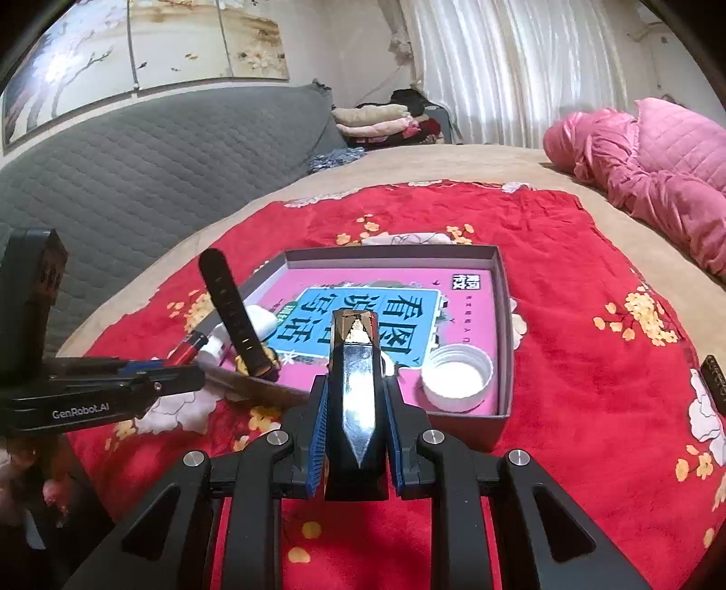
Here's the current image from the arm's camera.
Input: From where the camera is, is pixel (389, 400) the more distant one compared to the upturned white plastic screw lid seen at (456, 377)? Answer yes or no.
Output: No.
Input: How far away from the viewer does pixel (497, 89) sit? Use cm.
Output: 170.1 centimeters.
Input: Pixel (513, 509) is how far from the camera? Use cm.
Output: 4.8 centimeters.
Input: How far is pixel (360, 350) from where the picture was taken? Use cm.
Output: 10.9 centimeters.
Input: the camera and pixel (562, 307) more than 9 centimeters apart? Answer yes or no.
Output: Yes.
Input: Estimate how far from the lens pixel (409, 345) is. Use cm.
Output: 23.8 centimeters.
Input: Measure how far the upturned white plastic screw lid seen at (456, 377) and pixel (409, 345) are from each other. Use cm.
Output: 5.9 centimeters.
